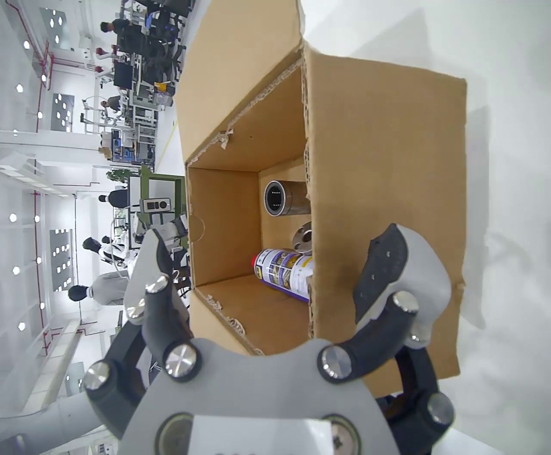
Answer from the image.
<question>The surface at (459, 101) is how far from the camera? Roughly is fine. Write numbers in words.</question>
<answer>Thirteen centimetres</answer>
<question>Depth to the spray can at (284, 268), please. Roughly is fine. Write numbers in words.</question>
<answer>Twenty-nine centimetres</answer>
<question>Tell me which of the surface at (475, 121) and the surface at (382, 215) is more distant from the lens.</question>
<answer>The surface at (475, 121)</answer>
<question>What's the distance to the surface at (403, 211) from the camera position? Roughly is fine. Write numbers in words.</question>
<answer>Twelve centimetres</answer>
